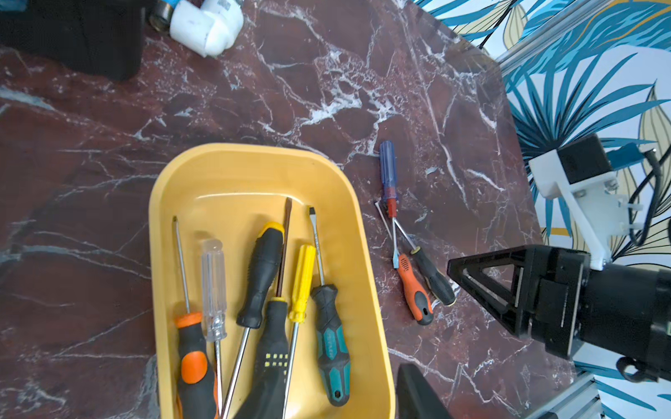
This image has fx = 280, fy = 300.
Prompt: Has the spot at (29, 141) got more than 40 cm of space between it and the camera? True or false?
Response: false

Prompt: Is it the spot at (49, 315) or the spot at (622, 70) that's closer to the camera?
Response: the spot at (49, 315)

Prompt: Does the gap between the lens and the spot at (435, 318) exceed 30 cm? True or false?
Response: true

Prompt: Distance from camera to the spot at (318, 114) minus distance to the spot at (255, 209): what is it? No need to be exact.
Response: approx. 8 cm

